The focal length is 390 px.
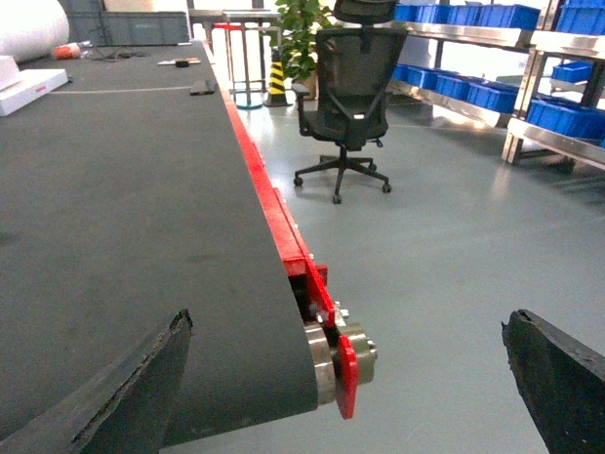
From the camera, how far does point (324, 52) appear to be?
202.3 cm

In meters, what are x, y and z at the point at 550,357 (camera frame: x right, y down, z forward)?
(0.053, 0.028, 0.082)

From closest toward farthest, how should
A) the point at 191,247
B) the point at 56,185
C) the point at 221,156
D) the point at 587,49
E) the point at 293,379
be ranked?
the point at 293,379 < the point at 191,247 < the point at 56,185 < the point at 221,156 < the point at 587,49

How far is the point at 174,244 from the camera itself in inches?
21.35

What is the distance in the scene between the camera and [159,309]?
428 millimetres

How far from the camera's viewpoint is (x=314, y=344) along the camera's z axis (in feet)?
1.322

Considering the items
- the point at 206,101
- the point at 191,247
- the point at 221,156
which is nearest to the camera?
the point at 191,247

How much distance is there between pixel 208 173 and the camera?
771mm

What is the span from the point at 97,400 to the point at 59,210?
0.668 meters

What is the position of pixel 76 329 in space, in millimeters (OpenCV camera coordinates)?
(-231, 105, 403)

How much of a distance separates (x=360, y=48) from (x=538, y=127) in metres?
1.394

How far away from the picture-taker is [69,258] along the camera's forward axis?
1.680 ft

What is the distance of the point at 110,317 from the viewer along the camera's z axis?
0.417m

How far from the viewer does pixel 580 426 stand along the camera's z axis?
0.246ft

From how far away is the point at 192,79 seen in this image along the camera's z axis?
1624 mm

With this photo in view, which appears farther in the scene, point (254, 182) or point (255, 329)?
point (254, 182)

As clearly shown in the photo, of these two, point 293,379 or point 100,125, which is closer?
point 293,379

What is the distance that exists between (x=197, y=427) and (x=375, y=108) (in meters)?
2.154

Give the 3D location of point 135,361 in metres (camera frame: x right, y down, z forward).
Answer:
(-0.033, 0.027, 0.078)

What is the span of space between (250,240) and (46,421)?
0.489m

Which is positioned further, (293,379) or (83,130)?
(83,130)

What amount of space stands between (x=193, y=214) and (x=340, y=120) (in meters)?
1.803

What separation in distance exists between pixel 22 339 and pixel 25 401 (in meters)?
0.081
